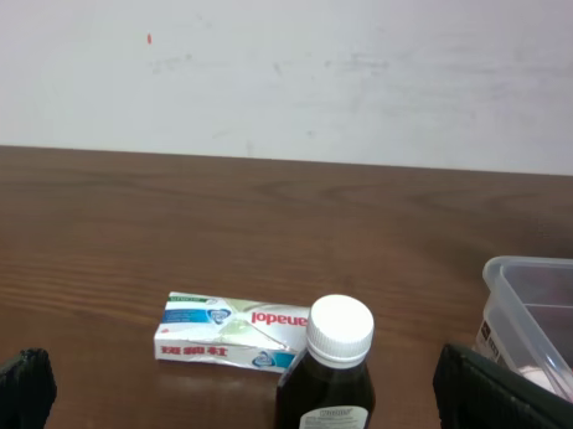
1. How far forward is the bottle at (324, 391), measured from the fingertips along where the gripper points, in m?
0.067 m forward.
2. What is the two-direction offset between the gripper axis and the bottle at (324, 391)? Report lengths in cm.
You'd move 4.3 cm right and 8.4 cm down.
